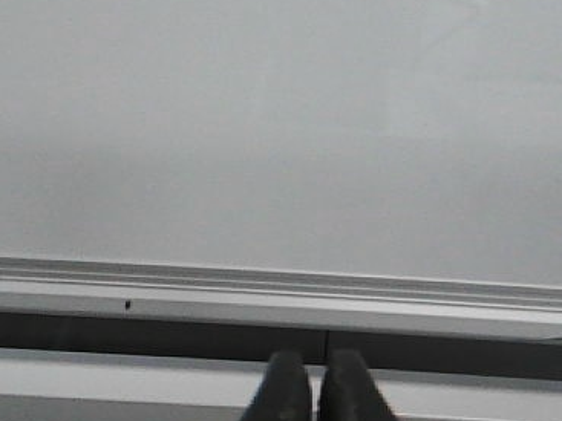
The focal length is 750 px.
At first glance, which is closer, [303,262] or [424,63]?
[424,63]

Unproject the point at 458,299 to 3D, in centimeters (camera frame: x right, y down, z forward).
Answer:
(5.8, 2.9, 24.5)

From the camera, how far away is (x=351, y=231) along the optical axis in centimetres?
24.5

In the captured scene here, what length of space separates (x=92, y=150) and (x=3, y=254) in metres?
0.053

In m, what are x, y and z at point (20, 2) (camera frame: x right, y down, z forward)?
(-0.072, -0.058, 0.213)

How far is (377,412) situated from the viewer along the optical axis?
0.092 meters

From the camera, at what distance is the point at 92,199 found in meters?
0.250

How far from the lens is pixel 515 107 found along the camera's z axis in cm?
21.1

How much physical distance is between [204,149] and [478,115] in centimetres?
8.3

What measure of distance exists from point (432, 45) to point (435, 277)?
82mm

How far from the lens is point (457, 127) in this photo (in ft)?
0.713

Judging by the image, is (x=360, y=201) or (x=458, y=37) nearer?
(x=458, y=37)

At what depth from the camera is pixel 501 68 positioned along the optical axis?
0.671 ft

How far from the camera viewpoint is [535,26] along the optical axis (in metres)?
0.196

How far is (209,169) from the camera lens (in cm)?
23.8

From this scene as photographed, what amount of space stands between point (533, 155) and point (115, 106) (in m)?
0.125

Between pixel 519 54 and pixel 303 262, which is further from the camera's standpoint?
pixel 303 262

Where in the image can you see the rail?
(288, 291)
